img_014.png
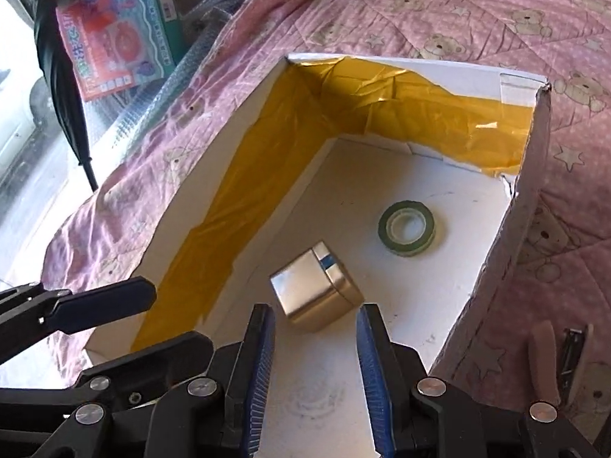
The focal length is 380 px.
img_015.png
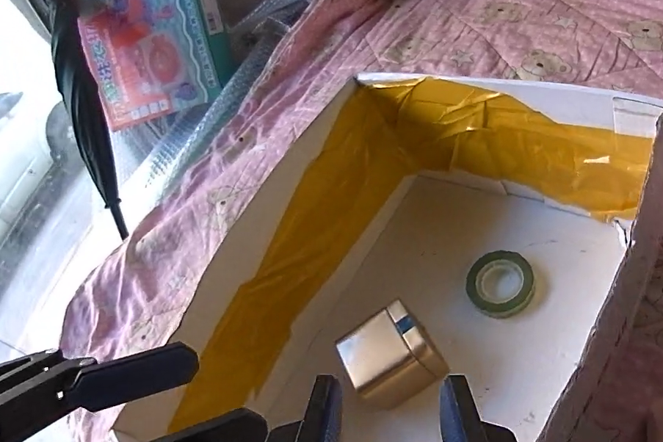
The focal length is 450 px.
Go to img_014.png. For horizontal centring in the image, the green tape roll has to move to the left.
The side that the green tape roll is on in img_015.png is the right.
